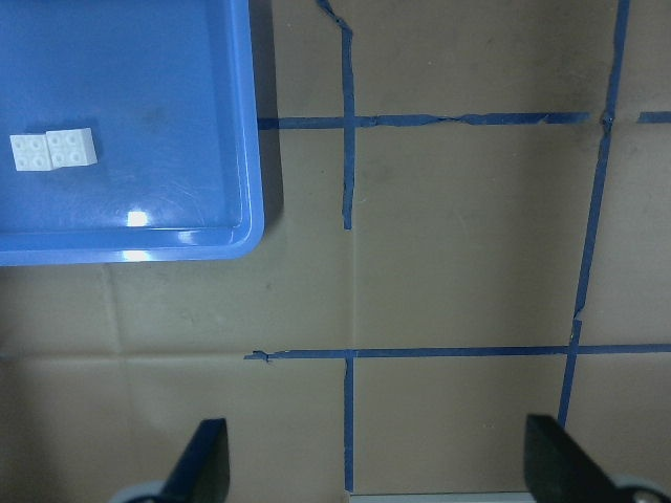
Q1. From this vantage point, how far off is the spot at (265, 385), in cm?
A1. 53.6 centimetres

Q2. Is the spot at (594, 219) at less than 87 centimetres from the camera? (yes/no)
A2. Yes

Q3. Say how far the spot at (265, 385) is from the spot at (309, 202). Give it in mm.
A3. 211 millimetres

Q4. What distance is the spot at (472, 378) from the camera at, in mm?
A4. 533 millimetres

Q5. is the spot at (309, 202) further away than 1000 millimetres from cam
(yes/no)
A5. No

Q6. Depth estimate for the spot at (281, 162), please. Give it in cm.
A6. 45.9 centimetres

